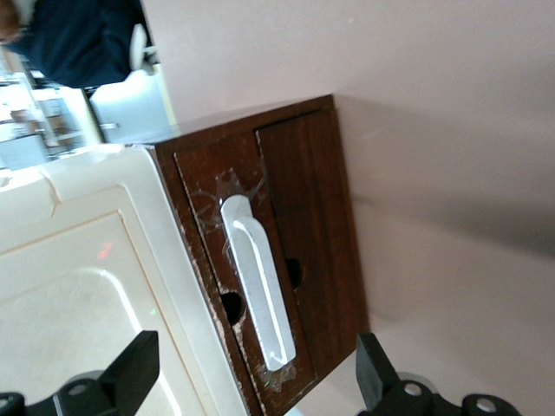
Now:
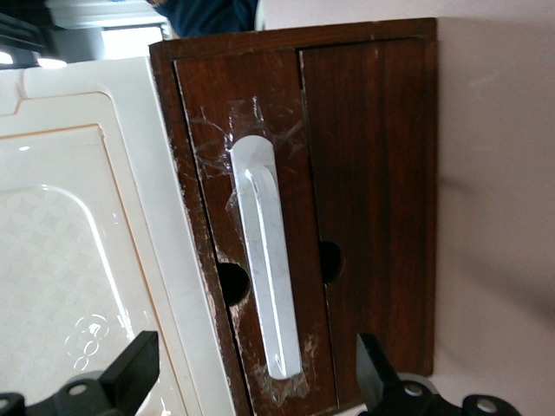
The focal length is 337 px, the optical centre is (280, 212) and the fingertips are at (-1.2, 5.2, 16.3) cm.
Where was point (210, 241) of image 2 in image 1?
[214, 279]
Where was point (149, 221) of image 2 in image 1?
[164, 276]
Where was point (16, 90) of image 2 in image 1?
[51, 197]
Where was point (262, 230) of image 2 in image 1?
[258, 262]
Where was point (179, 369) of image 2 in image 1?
[199, 389]
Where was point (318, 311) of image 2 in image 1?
[293, 310]
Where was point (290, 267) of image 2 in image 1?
[280, 282]
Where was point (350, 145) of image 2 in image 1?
[296, 187]
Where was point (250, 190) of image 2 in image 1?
[239, 235]
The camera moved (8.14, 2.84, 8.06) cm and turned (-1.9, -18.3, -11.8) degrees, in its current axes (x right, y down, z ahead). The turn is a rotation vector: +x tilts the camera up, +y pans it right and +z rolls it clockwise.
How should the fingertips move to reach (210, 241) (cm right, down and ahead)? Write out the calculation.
Match in image 1: (214, 279)
Lens distortion: small
Corrected for the turn = (214, 279) rotated by (1.9, 18.3, 11.8) degrees = (311, 263)
Parallax in x = 311 - 210 = 101 px
Pixels from centre = 311 - 280 = 31 px
Depth = (focal length · move right - pixels from centre · move ahead) / parallax = (337 · 8.14 - 31 · 8.06) / 101 = (2743.18 - 249.86) / 101 = 2493.32 / 101 = 24.7 cm
Right of the camera = (x - centre x) · depth / focal length = (210 - 280) · 24.7 / 337 = -5.1 cm
Down from the camera = (y - centre y) · depth / focal length = (241 - 212) · 24.7 / 337 = 2.1 cm
From the fingertips = (right, down, depth) - fingertips = (-5.1, 2.1, 24.7) - (-1.2, 5.2, 16.3) = (-3.9, -3.1, 8.4) cm
If I closed now, would that point be between the fingertips? no
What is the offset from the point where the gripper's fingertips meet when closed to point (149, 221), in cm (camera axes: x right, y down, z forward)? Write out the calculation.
Match in image 1: (164, 276)
Lens distortion: small
Corrected for the turn = (164, 276) rotated by (1.9, 18.3, 11.8) degrees = (267, 248)
Parallax in x = 267 - 149 = 118 px
Pixels from centre = 267 - 280 = -13 px
Depth = (focal length · move right - pixels from centre · move ahead) / parallax = (337 · 8.14 - (-13) · 8.06) / 118 = (2743.18 - (-104.78)) / 118 = 2847.96 / 118 = 24.1 cm
Right of the camera = (x - centre x) · depth / focal length = (149 - 280) · 24.1 / 337 = -9.4 cm
Down from the camera = (y - centre y) · depth / focal length = (221 - 212) · 24.1 / 337 = 0.6 cm
From the fingertips = (right, down, depth) - fingertips = (-9.4, 0.6, 24.1) - (-1.2, 5.2, 16.3) = (-8.2, -4.6, 7.8) cm
If I closed now, would that point be between the fingertips? no
